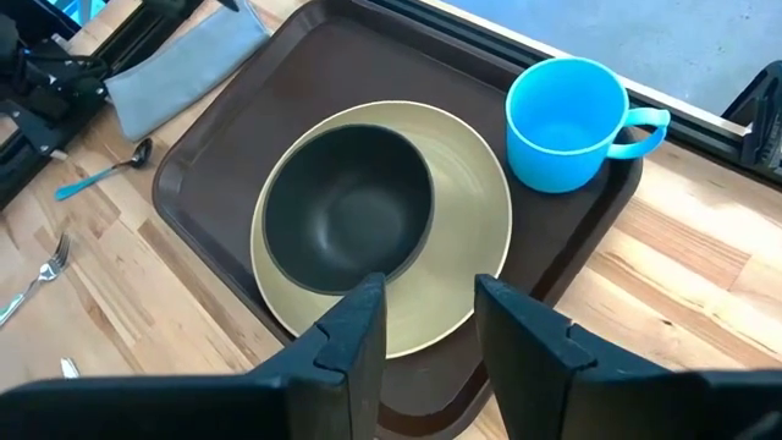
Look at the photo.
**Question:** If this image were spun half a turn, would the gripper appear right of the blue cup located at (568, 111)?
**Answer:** Yes

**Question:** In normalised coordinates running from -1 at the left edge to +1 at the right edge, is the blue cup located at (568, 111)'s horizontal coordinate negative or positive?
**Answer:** Positive

